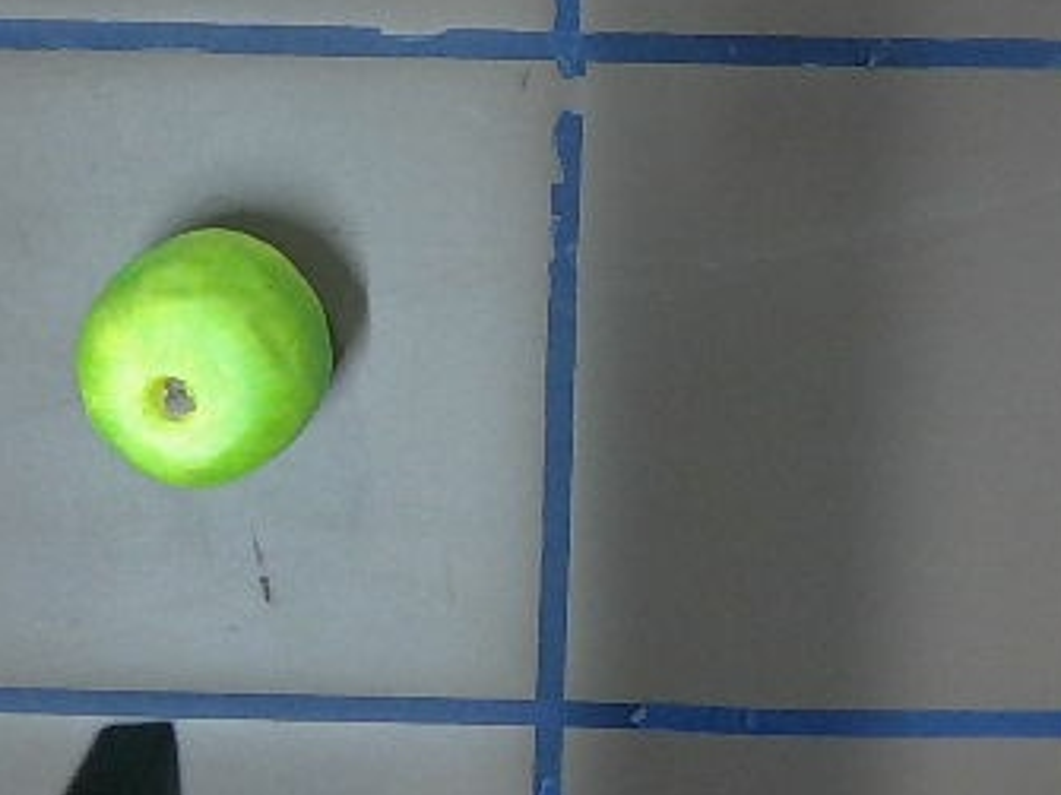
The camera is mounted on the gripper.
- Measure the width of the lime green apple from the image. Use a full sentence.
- Width-wise, the lime green apple comes in at 8.0 cm.
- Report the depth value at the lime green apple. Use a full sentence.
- In this image, the depth of the lime green apple is roughly 44.6 cm.
